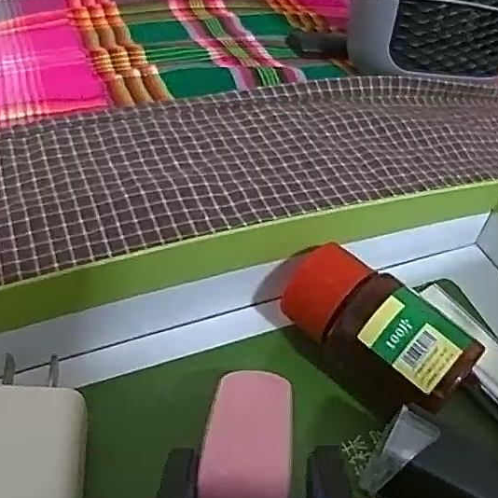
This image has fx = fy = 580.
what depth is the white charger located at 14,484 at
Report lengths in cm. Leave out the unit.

11.8

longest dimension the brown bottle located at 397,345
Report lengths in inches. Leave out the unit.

2.2

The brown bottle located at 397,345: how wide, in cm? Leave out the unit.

2.9

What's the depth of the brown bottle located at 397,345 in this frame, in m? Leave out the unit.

0.148

